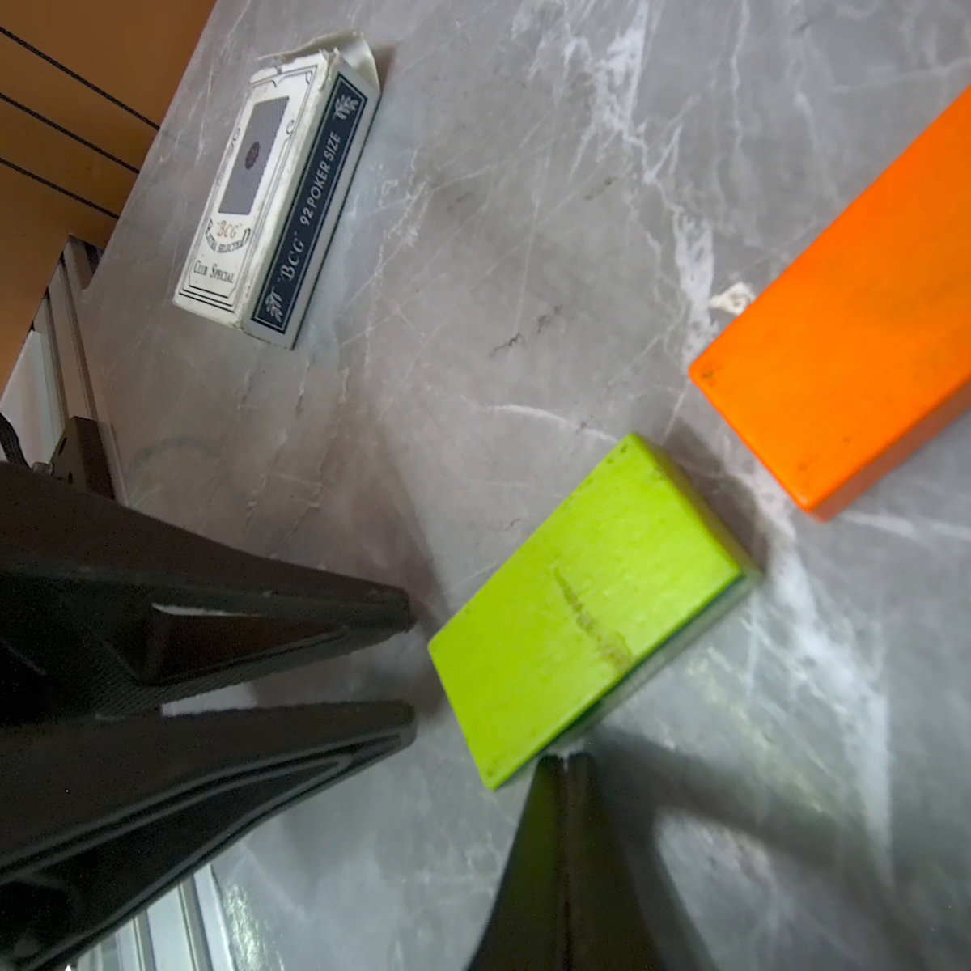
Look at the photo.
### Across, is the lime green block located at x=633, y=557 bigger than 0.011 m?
Yes.

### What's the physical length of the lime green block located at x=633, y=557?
Approx. 0.058 m.

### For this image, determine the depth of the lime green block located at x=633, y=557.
Approx. 0.087 m.

